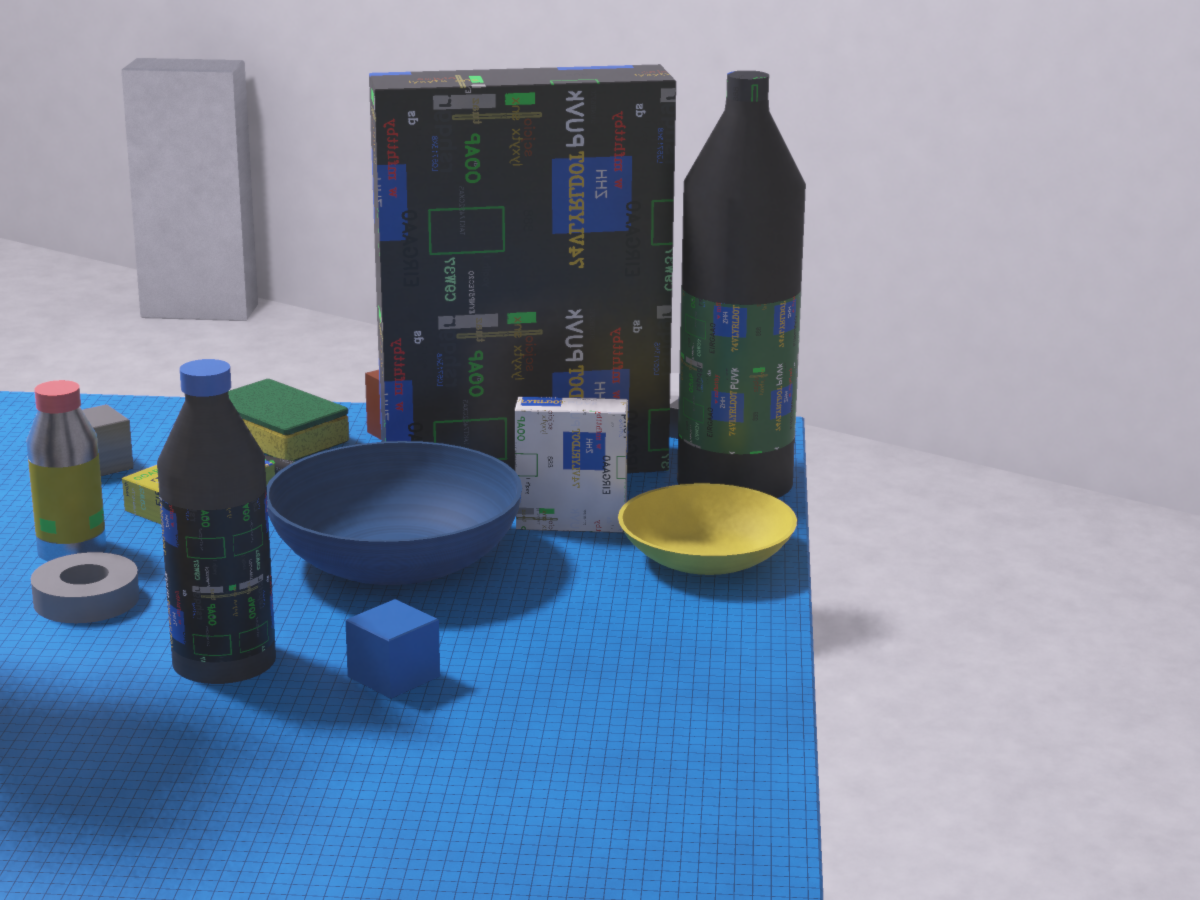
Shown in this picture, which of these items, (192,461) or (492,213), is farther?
(492,213)

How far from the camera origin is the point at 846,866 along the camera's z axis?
2712 mm

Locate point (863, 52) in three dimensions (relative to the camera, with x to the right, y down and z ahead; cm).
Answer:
(46.9, -70.7, 382.4)

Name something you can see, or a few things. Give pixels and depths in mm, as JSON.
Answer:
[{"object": "box", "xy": [523, 249], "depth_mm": 1564}]

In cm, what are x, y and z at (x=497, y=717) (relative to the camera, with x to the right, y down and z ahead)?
(-6.2, 16.1, 129.1)

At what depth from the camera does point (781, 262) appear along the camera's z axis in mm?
1531

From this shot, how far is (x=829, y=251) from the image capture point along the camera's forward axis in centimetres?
398.9

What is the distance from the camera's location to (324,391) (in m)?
4.289

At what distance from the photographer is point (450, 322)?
1.575 meters

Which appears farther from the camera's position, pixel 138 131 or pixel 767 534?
pixel 138 131

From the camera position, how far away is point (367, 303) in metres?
4.670

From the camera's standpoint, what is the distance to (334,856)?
114.9 centimetres

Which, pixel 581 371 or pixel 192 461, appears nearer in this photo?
pixel 192 461

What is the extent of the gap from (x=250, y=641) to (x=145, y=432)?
440 millimetres

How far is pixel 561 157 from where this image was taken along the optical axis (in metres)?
1.543

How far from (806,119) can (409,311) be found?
2.471m

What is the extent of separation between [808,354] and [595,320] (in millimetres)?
2524

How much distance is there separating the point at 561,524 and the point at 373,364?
2939mm
